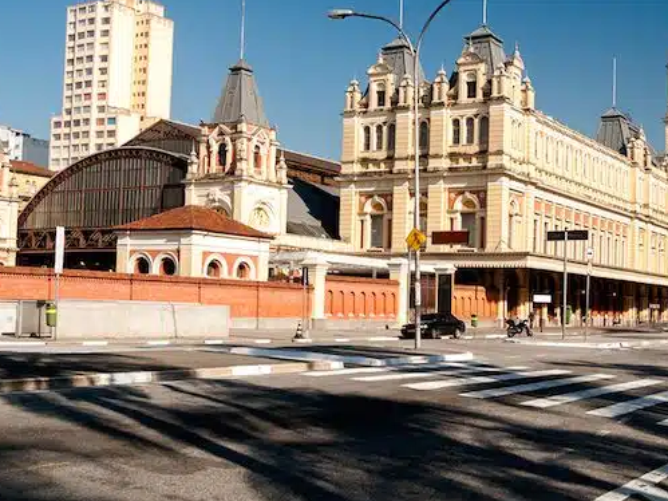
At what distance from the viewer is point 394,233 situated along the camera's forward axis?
254ft

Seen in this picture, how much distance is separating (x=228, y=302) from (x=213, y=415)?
36201 mm

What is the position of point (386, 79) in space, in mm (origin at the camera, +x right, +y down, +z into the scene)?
(4156, -13593, 78492)

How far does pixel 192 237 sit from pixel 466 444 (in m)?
43.0

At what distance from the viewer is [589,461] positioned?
37.4 ft

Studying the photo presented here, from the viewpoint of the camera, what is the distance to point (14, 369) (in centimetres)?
1788

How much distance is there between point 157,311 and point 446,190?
140 feet

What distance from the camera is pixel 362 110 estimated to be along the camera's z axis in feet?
260

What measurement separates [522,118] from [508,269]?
11.6 metres

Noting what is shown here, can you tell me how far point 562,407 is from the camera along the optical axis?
16408mm

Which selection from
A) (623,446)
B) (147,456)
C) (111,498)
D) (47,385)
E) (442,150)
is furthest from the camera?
(442,150)

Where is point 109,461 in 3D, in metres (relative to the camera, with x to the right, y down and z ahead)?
(-2.20, 2.07, 9.70)

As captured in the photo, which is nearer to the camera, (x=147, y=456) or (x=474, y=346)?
(x=147, y=456)

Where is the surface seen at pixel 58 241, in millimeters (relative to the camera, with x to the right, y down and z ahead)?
(-8784, -278, 31341)

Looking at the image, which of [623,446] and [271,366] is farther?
[271,366]

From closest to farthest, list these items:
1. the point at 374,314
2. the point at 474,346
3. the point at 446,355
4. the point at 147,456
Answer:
the point at 147,456 → the point at 446,355 → the point at 474,346 → the point at 374,314

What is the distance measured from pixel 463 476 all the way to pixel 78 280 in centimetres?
3435

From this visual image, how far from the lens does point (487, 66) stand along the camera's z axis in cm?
7480

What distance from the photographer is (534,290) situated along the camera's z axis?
78680mm

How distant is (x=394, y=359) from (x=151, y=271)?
31.6 m

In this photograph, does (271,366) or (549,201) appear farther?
(549,201)

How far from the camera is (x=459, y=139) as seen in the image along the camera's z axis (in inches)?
2926

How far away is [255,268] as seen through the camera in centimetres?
5890
